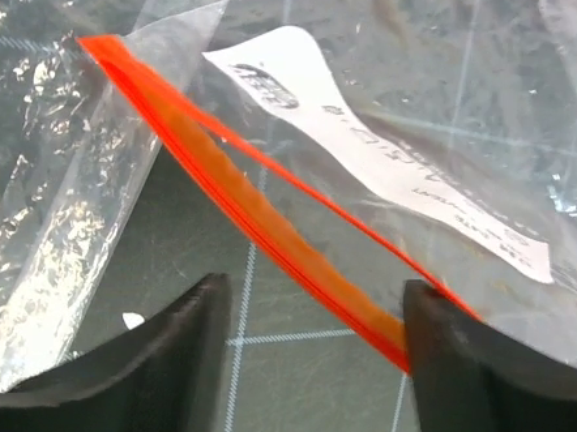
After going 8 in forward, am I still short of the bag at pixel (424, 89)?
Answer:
No.
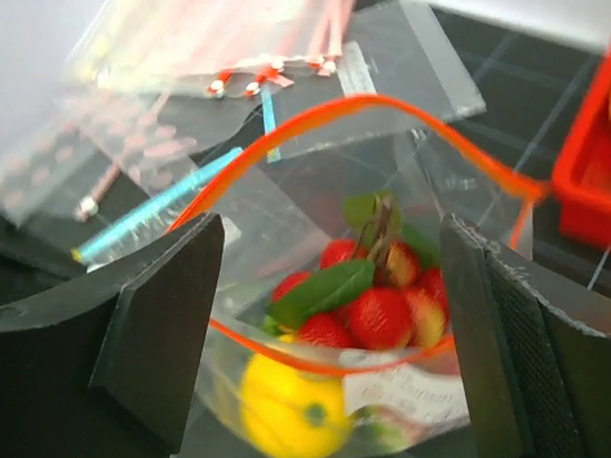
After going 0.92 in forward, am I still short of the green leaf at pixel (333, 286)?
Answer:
Yes.
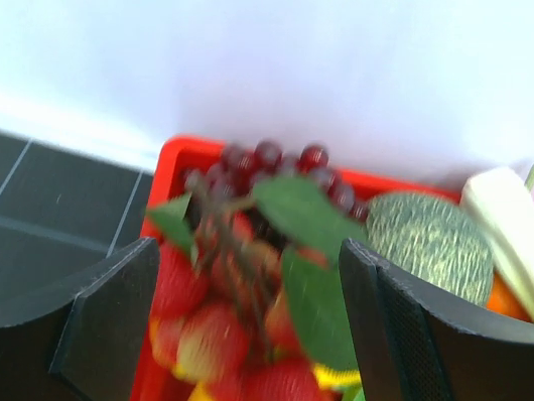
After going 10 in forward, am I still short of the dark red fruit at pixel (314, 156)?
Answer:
No.
